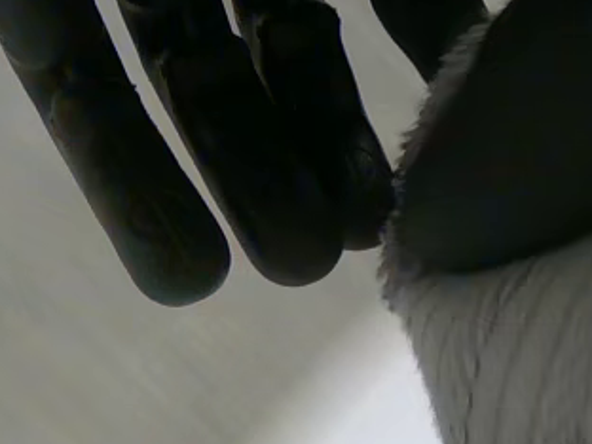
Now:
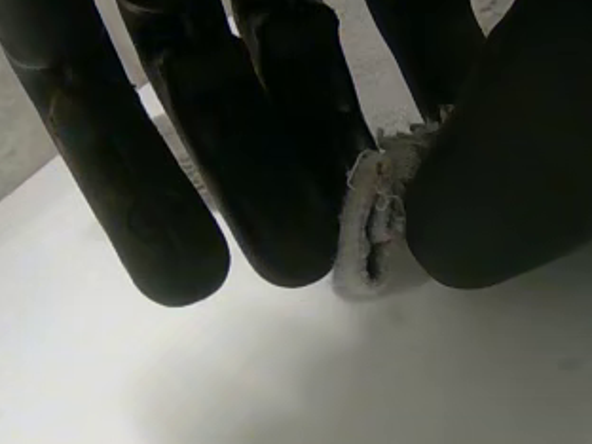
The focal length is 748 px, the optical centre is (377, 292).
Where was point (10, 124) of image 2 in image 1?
[338, 358]
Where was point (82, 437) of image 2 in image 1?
out of view
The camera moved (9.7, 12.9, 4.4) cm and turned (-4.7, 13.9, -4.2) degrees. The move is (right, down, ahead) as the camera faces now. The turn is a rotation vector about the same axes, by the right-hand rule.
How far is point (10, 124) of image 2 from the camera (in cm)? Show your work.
Same point in image 1: (338, 358)
Lens distortion: small
Corrected for the turn = (338, 358) rotated by (4.7, -13.9, 4.2) degrees = (148, 288)
Parallax in y = 288 − 124 = 164 px
Pixels from centre = 288 − 292 = -4 px
Depth = (focal length × move down − pixels from centre × move ahead) ÷ parallax = (748 × 12.9 − (-4) × 4.4) ÷ 164 = (9649.2 − (-17.6)) ÷ 164 = 9666.8 ÷ 164 = 58.9 cm
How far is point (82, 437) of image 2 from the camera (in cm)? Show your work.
Same point in image 1: out of view, so can't triangulate
Estimated depth ≈ 20.9 cm
